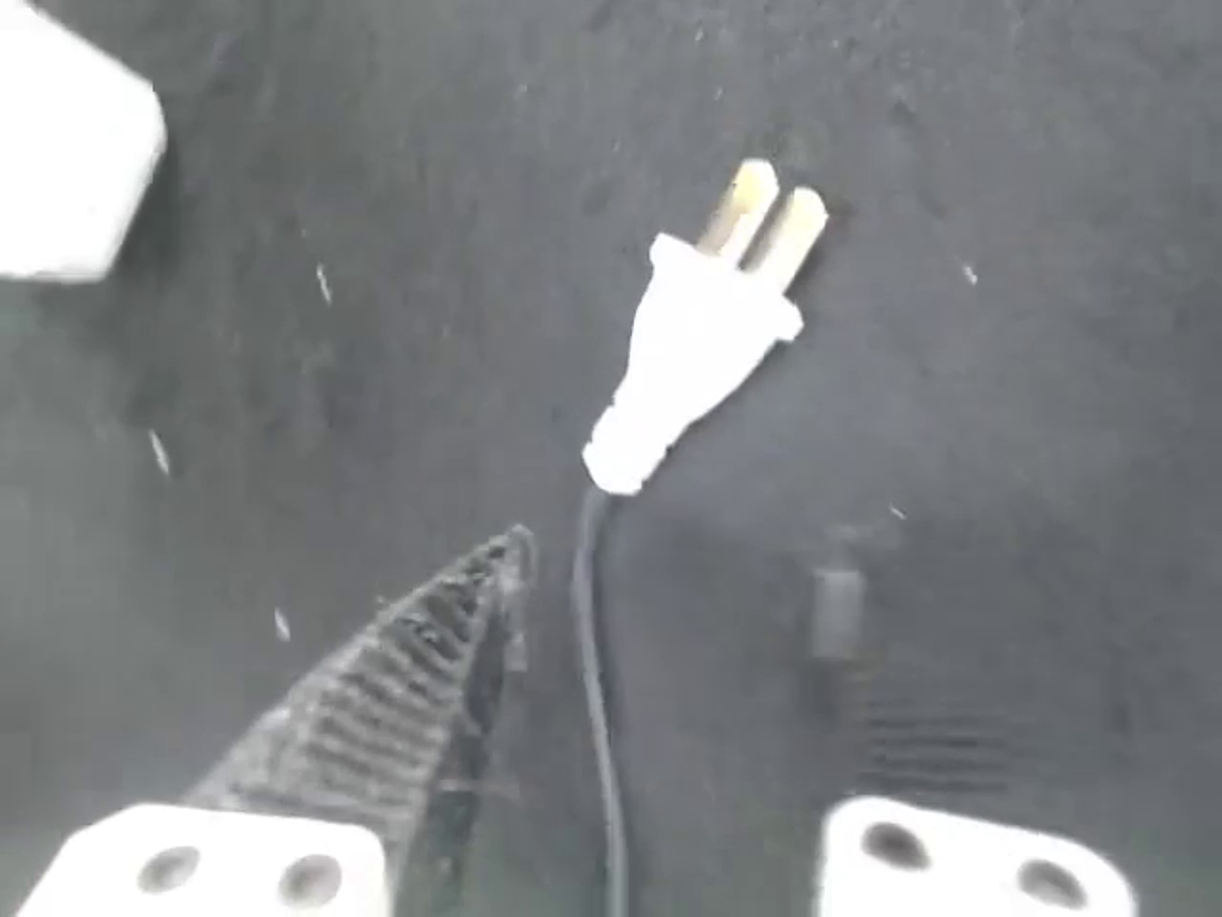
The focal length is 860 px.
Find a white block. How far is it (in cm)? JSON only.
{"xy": [83, 128], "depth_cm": 12.7}
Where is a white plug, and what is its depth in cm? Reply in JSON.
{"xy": [715, 310], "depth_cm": 13.6}
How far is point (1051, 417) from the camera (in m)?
0.143
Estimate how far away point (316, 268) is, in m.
0.143
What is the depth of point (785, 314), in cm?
13.8
